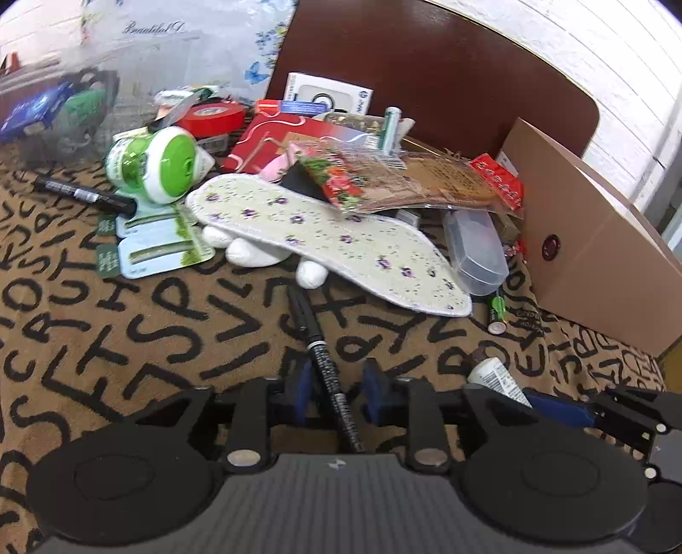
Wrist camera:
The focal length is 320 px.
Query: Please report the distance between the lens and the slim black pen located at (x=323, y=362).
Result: 152 mm.
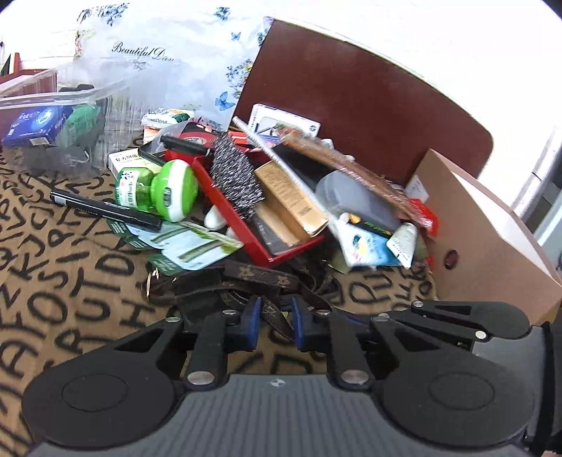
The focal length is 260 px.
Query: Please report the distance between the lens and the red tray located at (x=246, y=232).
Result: 224 mm.
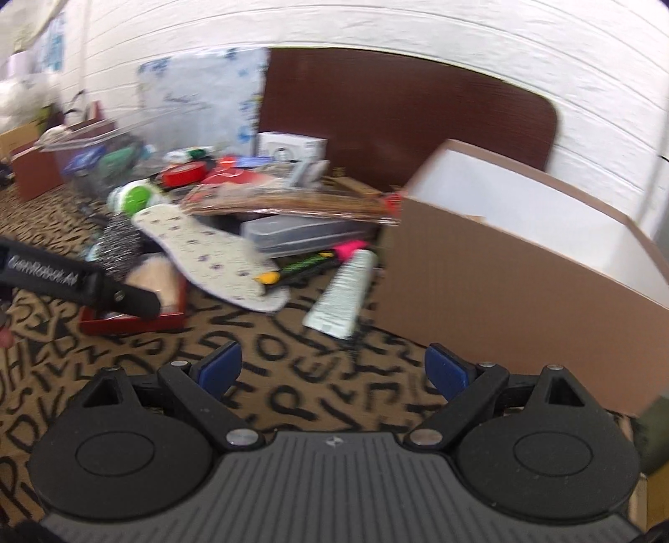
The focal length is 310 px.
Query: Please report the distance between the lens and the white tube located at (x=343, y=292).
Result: 289 mm.
